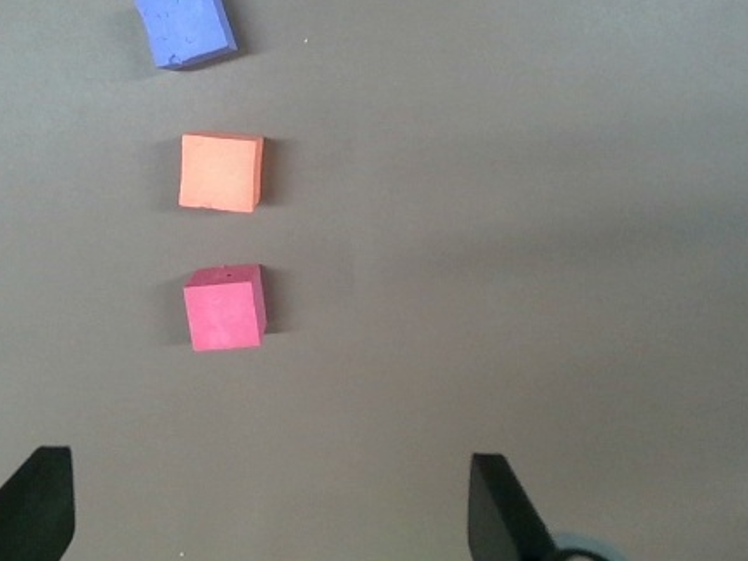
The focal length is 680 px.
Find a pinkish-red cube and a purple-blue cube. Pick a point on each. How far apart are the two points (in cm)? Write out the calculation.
Pinkish-red cube: pixel (224, 306), depth ≈ 58.2 cm
Purple-blue cube: pixel (184, 21), depth ≈ 53.3 cm
Gap in the image plane ≈ 23.2 cm
Depth gap = 58.2 - 53.3 = 4.9 cm
Total distance = √(gap in the image plane² + depth gap²) = √(23.2² + 4.9²) = 23.7 cm
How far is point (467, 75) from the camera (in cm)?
59.4
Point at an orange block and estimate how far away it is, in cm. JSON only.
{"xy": [221, 174], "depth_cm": 55.9}
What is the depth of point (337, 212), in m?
0.62
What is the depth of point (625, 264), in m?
0.62
